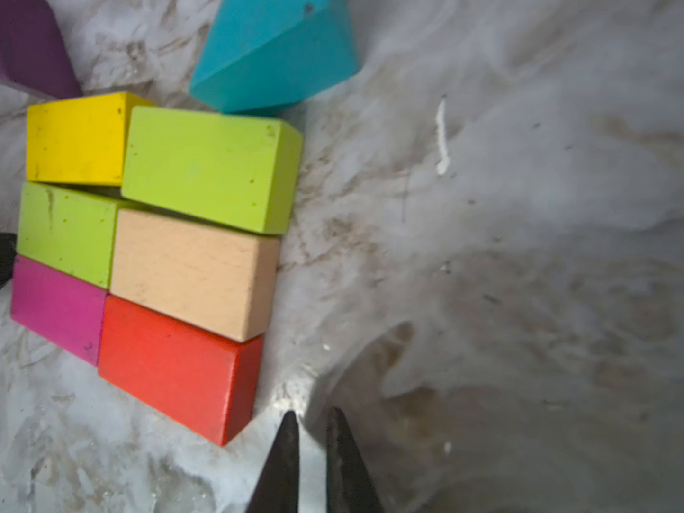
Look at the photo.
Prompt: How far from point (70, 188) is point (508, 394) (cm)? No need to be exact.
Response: 17 cm

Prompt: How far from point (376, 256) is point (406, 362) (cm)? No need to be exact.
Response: 3 cm

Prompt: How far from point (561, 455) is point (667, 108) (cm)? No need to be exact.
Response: 8 cm

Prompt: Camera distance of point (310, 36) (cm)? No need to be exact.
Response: 7 cm

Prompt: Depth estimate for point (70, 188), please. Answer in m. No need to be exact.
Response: 0.12 m

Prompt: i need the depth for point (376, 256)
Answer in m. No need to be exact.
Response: 0.09 m

